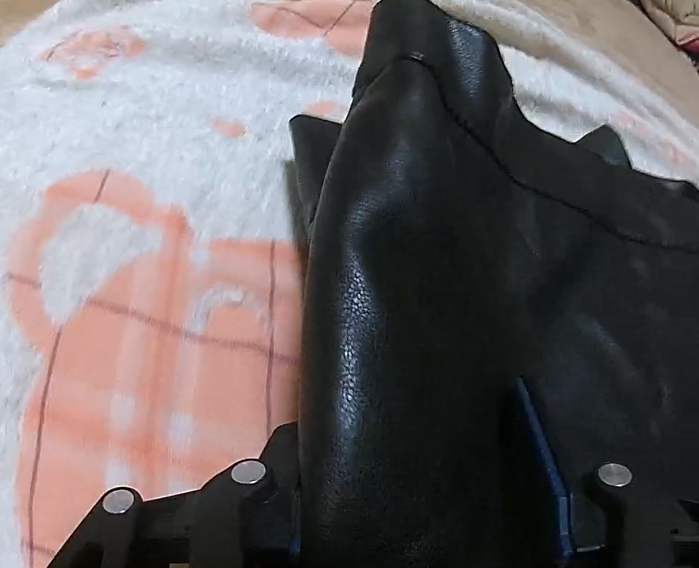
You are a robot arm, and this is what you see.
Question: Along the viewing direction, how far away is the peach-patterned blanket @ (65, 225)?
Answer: 14.6 cm

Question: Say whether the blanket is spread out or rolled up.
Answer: The blanket is spread out.

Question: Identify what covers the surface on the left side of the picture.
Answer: It is a fuzzy white blanket with peach-orange patterned shapes on it.

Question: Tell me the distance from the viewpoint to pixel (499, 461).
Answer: 9.7 cm

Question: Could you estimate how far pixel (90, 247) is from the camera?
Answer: 14.5 cm

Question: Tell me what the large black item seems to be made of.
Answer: It seems to be made of leather or imitation leather.

